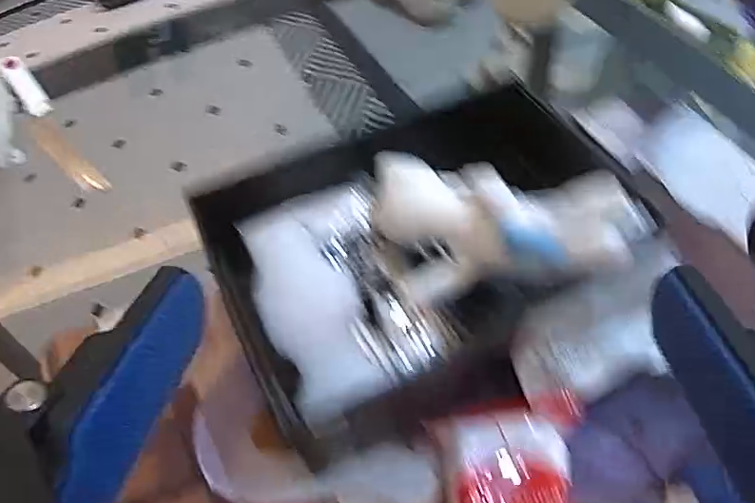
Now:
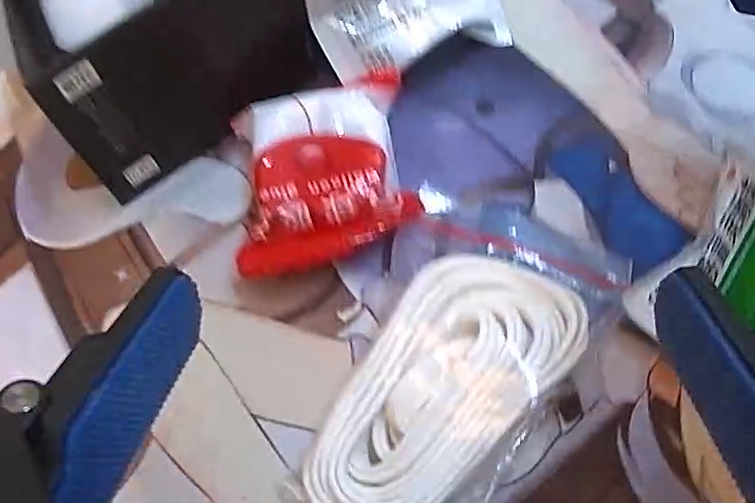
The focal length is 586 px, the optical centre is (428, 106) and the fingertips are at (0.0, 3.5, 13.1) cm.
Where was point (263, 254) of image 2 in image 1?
out of view
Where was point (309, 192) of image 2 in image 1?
out of view
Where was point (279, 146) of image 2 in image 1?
[480, 465]
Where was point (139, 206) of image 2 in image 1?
[331, 480]
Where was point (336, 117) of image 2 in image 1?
[528, 442]
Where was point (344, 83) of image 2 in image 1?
[531, 405]
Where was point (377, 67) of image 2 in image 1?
[562, 398]
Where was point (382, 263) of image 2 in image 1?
out of view
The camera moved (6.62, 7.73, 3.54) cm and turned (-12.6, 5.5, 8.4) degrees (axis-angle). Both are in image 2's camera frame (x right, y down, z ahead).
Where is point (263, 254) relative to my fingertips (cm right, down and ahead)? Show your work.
In image 1: out of view, so can't triangulate
Depth ≈ 16.8 cm
Right of the camera ≈ -5.0 cm
Down from the camera ≈ 4.4 cm
Offset = (right, down, depth) − fingertips = (-5.0, 4.4, 16.8) − (0.0, 3.5, 13.1) = (-5.0, 0.9, 3.7) cm
Between the fingers? no
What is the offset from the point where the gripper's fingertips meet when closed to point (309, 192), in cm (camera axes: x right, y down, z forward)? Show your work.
In image 1: out of view, so can't triangulate
Depth ≈ 17.6 cm
Right of the camera = (x − centre x) × depth / focal length = (309 − 428) × 17.6 / 586 = -3.6 cm
Down from the camera = (y − centre y) × depth / focal length = (192 − 106) × 17.6 / 586 = 2.6 cm
Offset = (right, down, depth) − fingertips = (-3.6, 2.6, 17.6) − (0.0, 3.5, 13.1) = (-3.6, -0.9, 4.5) cm
Between the fingers? no
